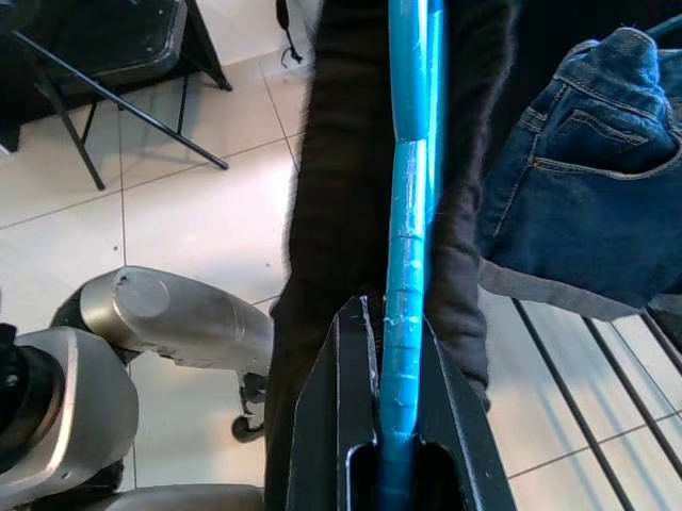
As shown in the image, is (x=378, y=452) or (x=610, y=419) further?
(x=610, y=419)

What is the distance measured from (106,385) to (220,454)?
2.113 ft

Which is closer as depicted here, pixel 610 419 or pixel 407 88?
pixel 407 88

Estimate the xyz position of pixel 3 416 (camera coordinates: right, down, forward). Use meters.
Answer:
(-0.216, 0.109, 0.276)

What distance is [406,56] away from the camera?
8.9 centimetres

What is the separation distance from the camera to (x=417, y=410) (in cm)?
6.9

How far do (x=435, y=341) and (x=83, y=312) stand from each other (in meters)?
0.416

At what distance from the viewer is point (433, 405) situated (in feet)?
0.228

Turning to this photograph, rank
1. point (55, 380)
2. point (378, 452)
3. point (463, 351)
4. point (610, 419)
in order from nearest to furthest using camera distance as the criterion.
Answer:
point (378, 452) → point (463, 351) → point (55, 380) → point (610, 419)

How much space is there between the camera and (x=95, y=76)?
1.022 metres

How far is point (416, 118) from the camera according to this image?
0.090m

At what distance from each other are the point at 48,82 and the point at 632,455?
1.494 meters

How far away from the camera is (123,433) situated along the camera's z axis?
14.13 inches

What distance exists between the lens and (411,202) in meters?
0.084

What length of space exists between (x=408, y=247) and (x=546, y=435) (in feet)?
2.947

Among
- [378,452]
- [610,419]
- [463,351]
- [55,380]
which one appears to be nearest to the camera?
[378,452]

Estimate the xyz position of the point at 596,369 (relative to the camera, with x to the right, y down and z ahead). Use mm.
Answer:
(526, 246, 862)

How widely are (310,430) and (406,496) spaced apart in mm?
19

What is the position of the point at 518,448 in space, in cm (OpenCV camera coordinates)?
(34.3, 38.0, 80.6)

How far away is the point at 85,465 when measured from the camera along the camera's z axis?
0.315 m

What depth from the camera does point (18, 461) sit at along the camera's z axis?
0.962 feet

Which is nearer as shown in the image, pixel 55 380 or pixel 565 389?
pixel 55 380

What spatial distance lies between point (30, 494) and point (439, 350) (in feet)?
1.145
